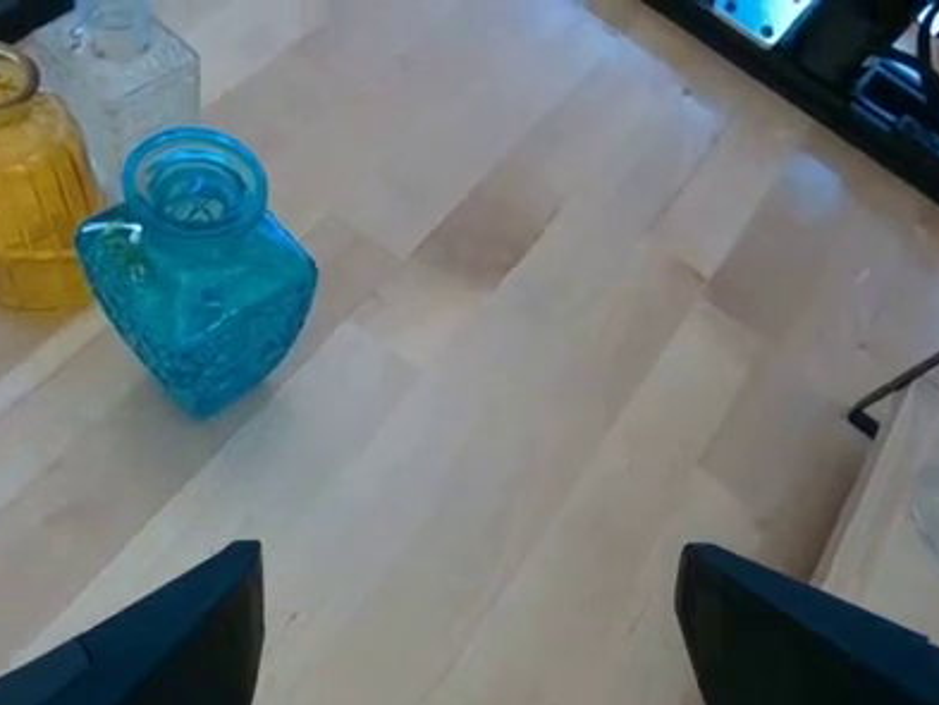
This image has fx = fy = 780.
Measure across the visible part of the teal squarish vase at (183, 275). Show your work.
True size ≈ 7.5 cm
Endpoints: (112, 323), (273, 215)
Size in pixels = √((273 - 112)² + (323 - 215)²) = 194 px
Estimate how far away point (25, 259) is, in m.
0.327
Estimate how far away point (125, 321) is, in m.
0.290
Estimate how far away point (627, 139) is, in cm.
49.3
